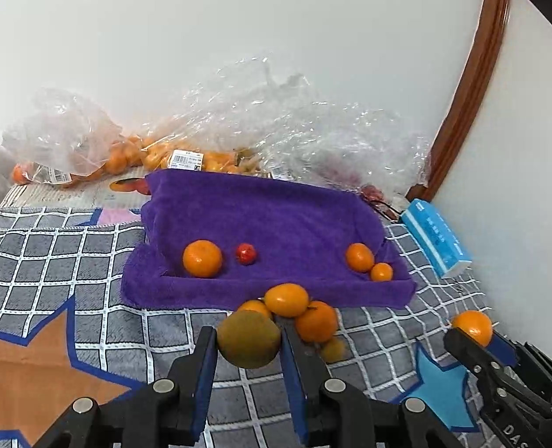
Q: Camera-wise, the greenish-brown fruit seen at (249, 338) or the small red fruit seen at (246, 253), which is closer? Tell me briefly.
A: That would be the greenish-brown fruit.
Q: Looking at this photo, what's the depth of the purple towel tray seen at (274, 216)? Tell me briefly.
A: That's 40 centimeters.
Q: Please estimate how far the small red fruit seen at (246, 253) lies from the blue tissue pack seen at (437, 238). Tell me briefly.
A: Looks like 36 centimeters.
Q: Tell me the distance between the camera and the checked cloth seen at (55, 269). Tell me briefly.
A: Depth: 22 centimeters.
